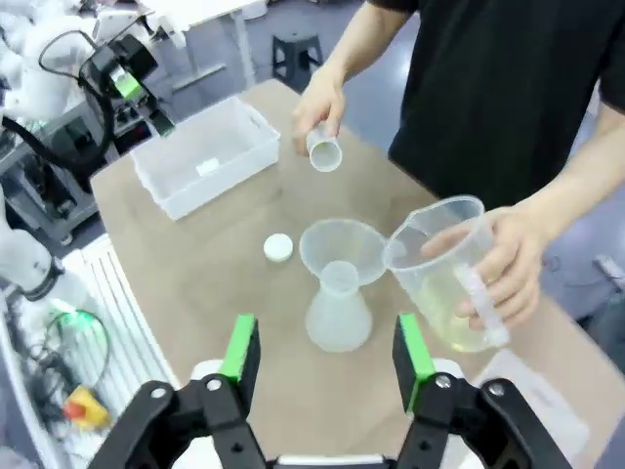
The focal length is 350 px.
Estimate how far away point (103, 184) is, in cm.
76.5
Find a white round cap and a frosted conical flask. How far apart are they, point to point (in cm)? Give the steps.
White round cap: at (277, 246), depth ~ 63.1 cm
Frosted conical flask: at (336, 316), depth ~ 47.7 cm
Gap in the image plane ~ 13.3 cm
Depth gap = 63.1 - 47.7 = 15.4 cm
Distance = sqrt(gap in the image plane**2 + depth gap**2) = sqrt(13.3**2 + 15.4**2) = 20.3 cm
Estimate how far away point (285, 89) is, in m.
0.93
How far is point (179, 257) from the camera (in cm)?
64.1
